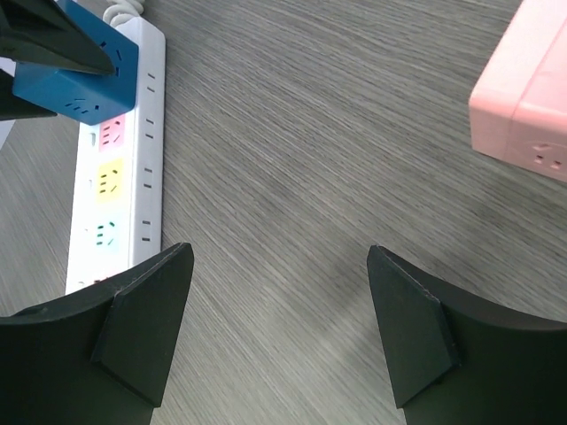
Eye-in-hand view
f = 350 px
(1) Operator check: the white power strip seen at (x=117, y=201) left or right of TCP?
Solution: left
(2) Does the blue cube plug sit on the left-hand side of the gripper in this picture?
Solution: Yep.
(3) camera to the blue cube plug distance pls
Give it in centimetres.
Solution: 24.9
